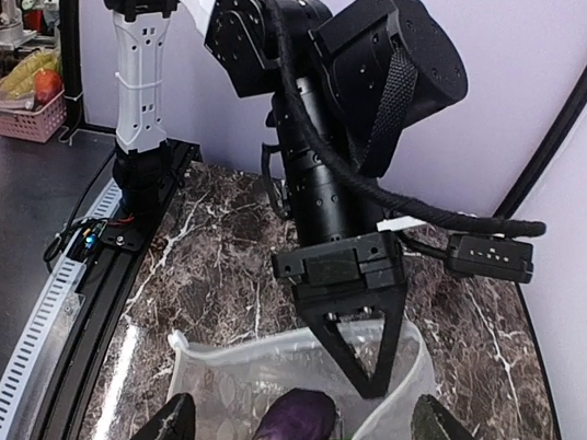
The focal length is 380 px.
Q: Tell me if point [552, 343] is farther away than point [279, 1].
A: yes
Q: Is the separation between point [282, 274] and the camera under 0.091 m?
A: no
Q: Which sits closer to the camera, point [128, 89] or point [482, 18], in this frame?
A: point [128, 89]
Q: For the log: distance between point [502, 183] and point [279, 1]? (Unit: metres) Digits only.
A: 0.766
